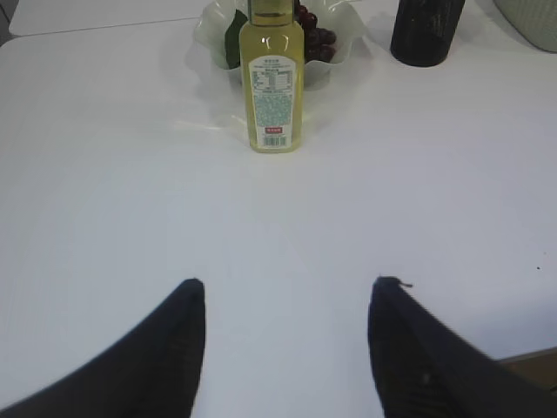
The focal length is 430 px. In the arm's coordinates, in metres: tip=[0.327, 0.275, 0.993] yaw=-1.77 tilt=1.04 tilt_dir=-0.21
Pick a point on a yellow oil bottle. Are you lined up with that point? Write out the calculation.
Yellow oil bottle: pixel (274, 86)
Where the gripper would land if it went straight down: below the picture
Offset right in the picture ≈ -0.007 m
Offset up in the picture ≈ 0.290 m
Picture right, in the arm's axes = (cos(yaw), sin(yaw)) = (cos(-1.77), sin(-1.77)) = (-0.198, -0.980)
Picture up, in the arm's axes = (-sin(yaw), cos(yaw)) = (0.980, -0.198)
Move = offset right * picture right + offset up * picture up = -0.007 * (-0.198, -0.980) + 0.290 * (0.980, -0.198) = (0.286, -0.051) m
Goal = tip + move = (0.327, 0.275) + (0.286, -0.051) = (0.613, 0.224) m
Length of the move = sqrt(0.286^2 + (-0.051)^2) = 0.291 m
Lined up (within 0.02 m)? 0.291 >= 0.02, so no
